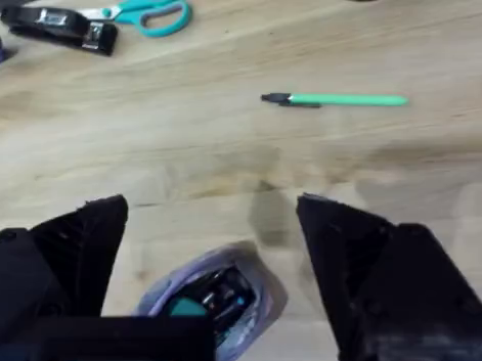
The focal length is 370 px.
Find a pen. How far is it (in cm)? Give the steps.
Pixel: (285, 98)
Edges: (262, 99), (407, 102)
Size in the image = sqrt((407 - 262)**2 + (102 - 99)**2) = 145 px
Actual size ~ 14.5 cm
Distance = focal length * actual size / size in the image = 370 * 14.5 / 145 = 37.0 cm
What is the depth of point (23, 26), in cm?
52.1
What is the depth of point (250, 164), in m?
0.421
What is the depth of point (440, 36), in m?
0.366
